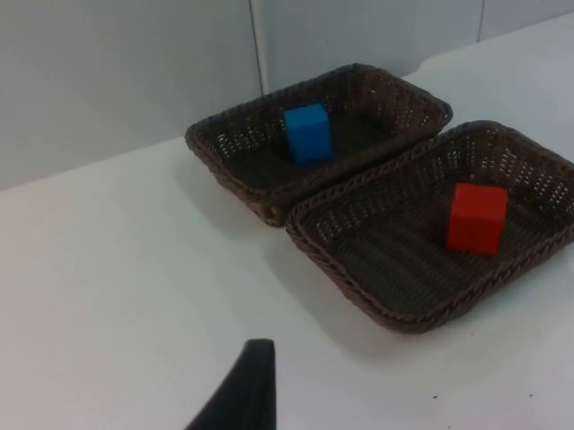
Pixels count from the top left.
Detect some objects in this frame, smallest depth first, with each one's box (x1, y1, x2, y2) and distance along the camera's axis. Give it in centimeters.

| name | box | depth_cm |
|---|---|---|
| red cube | [448, 184, 508, 255] | 53.0 |
| brown wicker basket | [287, 122, 574, 332] | 59.2 |
| blue cube | [283, 104, 332, 164] | 65.9 |
| brown wicker basket | [186, 64, 452, 226] | 74.8 |

